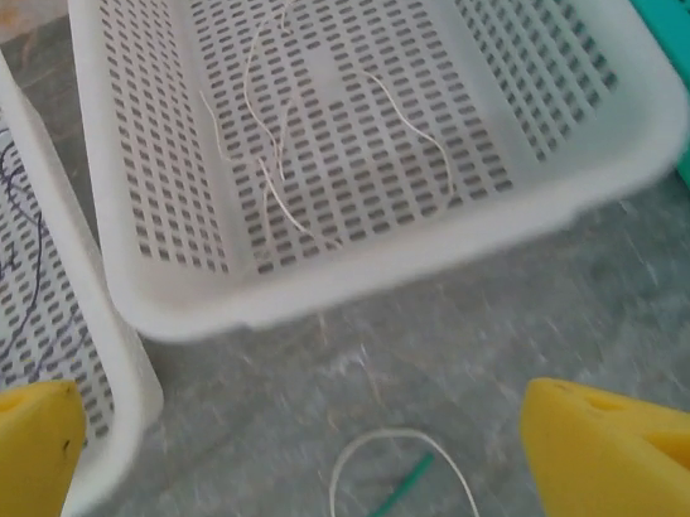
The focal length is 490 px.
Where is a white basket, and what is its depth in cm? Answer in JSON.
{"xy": [497, 28], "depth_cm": 29.9}
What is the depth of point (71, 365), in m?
0.332
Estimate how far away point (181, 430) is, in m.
0.307
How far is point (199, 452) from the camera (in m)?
0.301
